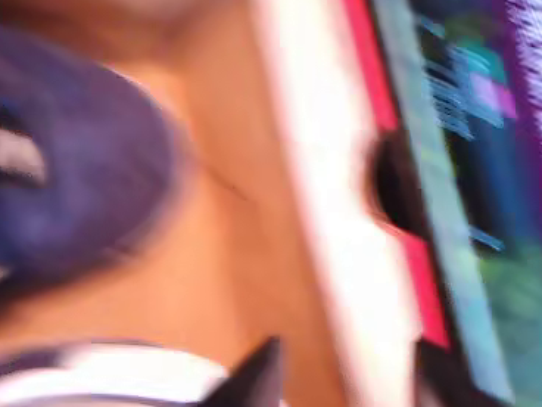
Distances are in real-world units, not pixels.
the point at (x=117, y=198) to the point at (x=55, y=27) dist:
8.5 cm
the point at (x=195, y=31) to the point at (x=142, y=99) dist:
6.6 cm
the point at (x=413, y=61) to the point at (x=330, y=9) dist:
3.6 cm
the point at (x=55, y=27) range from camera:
26.8 cm
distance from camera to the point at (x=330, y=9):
24.8 cm
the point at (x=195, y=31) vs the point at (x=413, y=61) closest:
The point at (x=413, y=61)
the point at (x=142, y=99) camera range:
24.9 cm
